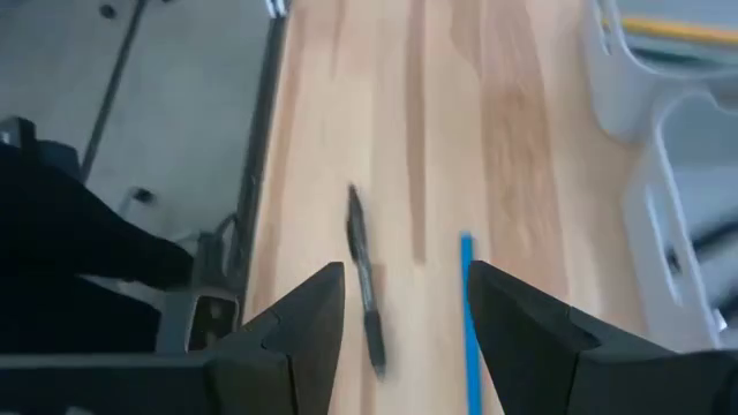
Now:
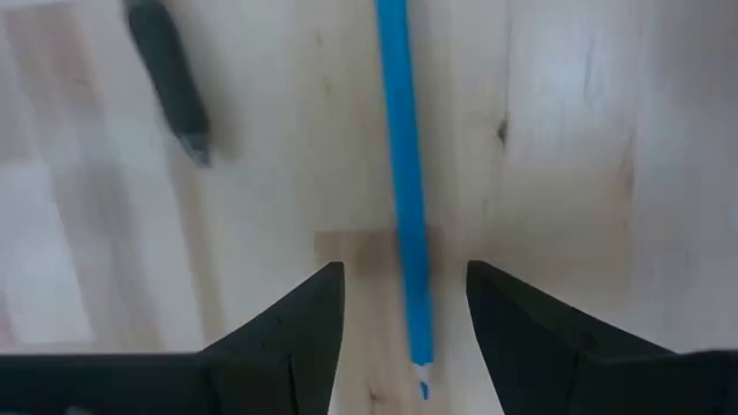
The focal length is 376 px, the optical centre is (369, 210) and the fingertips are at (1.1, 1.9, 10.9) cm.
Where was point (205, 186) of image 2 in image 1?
[378, 395]
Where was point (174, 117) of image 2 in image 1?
[375, 356]
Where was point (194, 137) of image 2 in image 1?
[380, 367]
